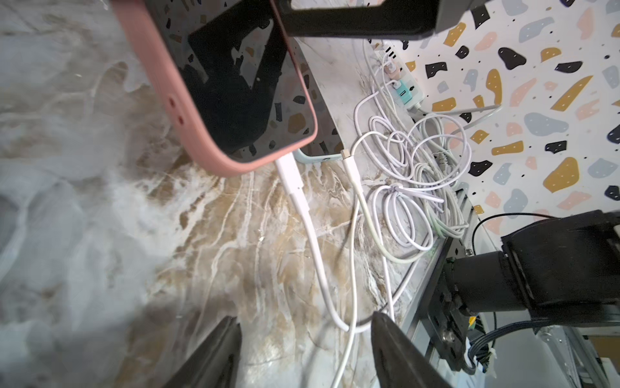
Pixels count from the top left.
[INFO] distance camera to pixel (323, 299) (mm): 161
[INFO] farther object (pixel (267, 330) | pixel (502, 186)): pixel (502, 186)
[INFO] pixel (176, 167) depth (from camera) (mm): 130
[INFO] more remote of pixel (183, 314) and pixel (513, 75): pixel (513, 75)
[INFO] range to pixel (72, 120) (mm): 108
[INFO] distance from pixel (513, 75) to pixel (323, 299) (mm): 557
